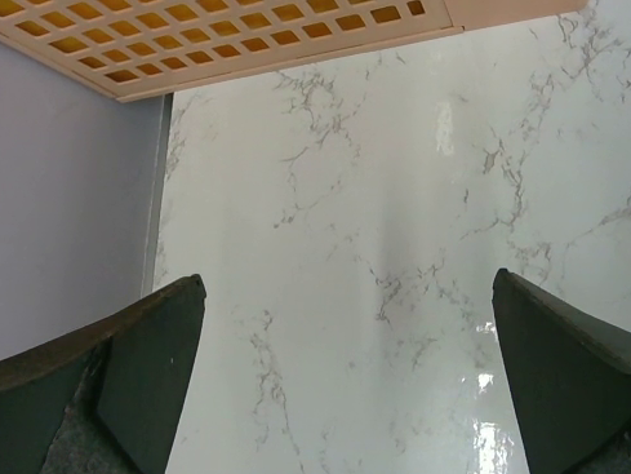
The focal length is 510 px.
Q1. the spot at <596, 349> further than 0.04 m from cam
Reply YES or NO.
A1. YES

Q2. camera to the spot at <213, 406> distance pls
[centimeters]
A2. It's about 30.6 cm away.

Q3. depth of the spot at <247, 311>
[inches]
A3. About 12.1 in.

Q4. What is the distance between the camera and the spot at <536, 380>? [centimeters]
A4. I'd estimate 11.2 cm.

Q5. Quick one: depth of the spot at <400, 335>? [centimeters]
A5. Close to 26.3 cm.

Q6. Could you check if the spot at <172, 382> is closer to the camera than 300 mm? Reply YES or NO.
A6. YES

